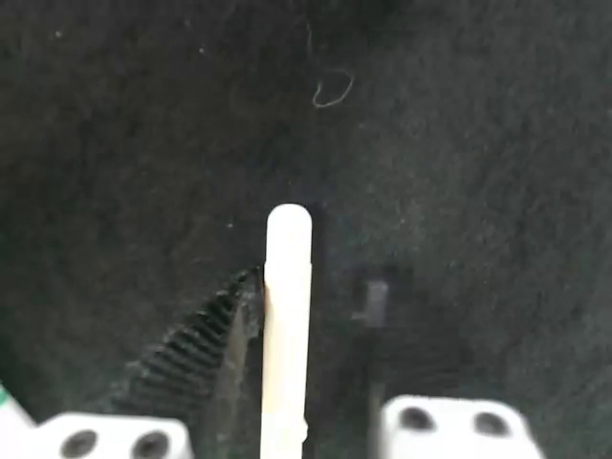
Using depth, how far is the point at (235, 59) from the white stick at (286, 315)? Tell me briefly. ~0.071 m
Quick one: depth of the white stick at (286, 315)? Answer in a sentence. The white stick at (286, 315) sits about 0.127 m away.
Depth estimate for the point at (364, 103), please. Tell me briefly. Maybe 0.116 m.
How far does the point at (455, 54) lie from the point of view of this shot? Tell me briefly. Around 0.117 m.
What's the z-distance of the point at (523, 360) from the camera? Answer in a sentence. The camera is 0.143 m from the point at (523, 360).
